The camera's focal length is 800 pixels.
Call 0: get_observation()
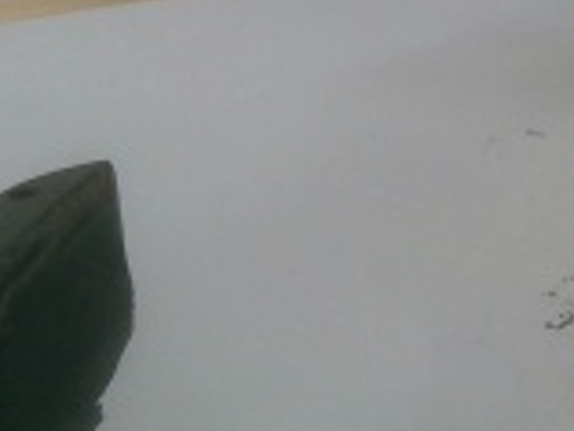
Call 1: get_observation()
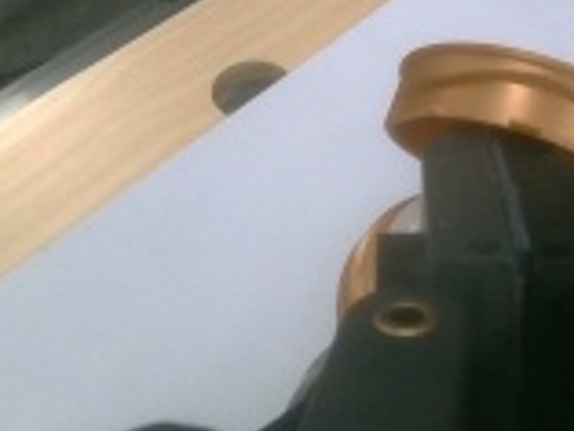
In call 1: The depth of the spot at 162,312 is 385 millimeters.
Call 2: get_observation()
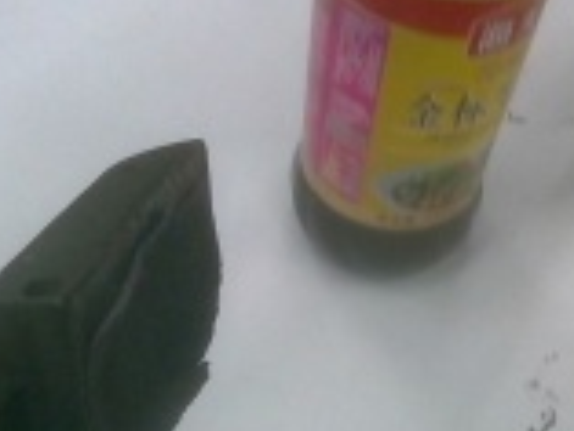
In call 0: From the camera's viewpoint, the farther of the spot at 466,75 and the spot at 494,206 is the spot at 466,75.
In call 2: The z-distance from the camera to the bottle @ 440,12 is 176 millimeters.
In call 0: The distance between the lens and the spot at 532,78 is 403 millimeters.
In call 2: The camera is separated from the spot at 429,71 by 192 millimeters.
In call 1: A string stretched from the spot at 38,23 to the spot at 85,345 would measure 1257 millimeters.
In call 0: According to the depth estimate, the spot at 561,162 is 329 millimeters from the camera.
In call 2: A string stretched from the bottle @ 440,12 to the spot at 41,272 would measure 130 millimeters.
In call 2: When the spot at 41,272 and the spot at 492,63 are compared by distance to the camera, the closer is the spot at 41,272.
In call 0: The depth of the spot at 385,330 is 237 millimeters.
